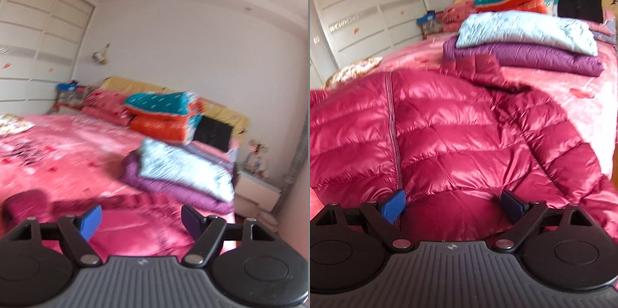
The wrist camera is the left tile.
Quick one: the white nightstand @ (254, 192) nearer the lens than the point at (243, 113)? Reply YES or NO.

YES

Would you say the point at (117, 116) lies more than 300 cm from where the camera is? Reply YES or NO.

NO

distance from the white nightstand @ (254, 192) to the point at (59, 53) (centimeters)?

approximately 299.7 cm

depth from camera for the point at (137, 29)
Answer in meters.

approximately 1.997 m

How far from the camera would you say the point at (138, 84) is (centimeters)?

approximately 207.7 cm

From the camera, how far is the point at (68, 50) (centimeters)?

approximately 214.3 cm

